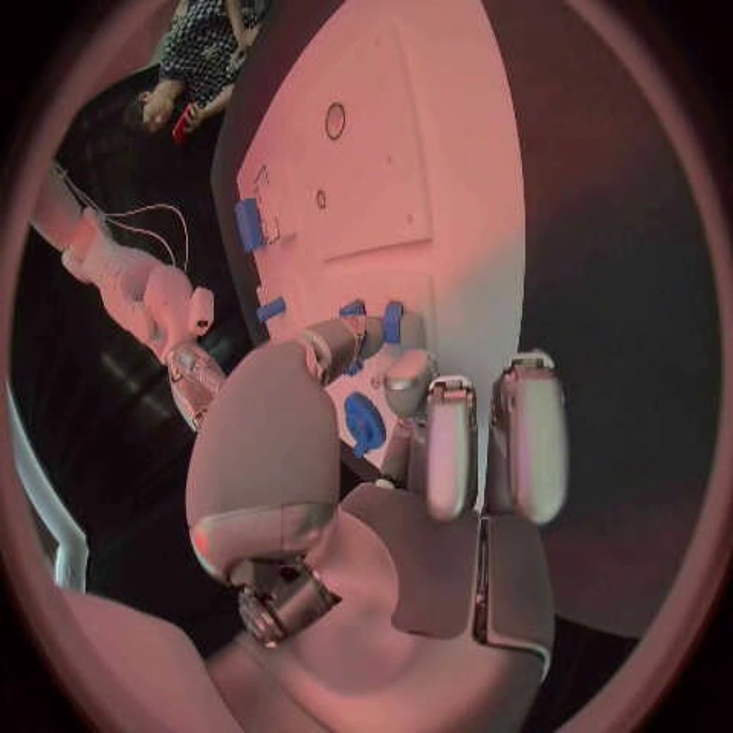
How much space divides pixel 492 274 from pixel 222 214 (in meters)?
0.647

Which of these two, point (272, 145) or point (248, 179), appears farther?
point (248, 179)

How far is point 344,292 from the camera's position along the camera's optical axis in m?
0.177

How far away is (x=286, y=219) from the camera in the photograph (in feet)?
0.614

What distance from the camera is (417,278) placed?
4.83 inches

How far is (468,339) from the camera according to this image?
0.118 m

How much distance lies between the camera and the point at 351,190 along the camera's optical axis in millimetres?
123

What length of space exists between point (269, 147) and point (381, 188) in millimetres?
186

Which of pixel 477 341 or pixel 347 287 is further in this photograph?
pixel 347 287

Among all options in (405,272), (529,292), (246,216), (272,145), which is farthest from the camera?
(246,216)

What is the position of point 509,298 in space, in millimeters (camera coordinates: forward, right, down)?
(92, 74, -28)

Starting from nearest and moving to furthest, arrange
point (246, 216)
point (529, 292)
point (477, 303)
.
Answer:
point (529, 292)
point (477, 303)
point (246, 216)

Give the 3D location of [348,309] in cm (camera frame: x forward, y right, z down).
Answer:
(15.2, -1.5, -3.4)

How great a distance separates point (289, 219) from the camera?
0.189 metres

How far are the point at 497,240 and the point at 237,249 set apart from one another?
0.522 m

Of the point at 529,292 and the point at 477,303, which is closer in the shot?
the point at 529,292

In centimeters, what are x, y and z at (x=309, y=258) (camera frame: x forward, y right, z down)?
(19.8, -6.1, -8.8)

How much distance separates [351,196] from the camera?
0.125 metres

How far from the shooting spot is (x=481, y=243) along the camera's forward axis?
9.0 centimetres

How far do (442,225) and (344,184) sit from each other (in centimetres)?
7.5

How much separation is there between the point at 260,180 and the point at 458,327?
0.240m

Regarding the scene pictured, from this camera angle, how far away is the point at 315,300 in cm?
21.7

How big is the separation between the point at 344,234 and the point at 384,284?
0.146 feet
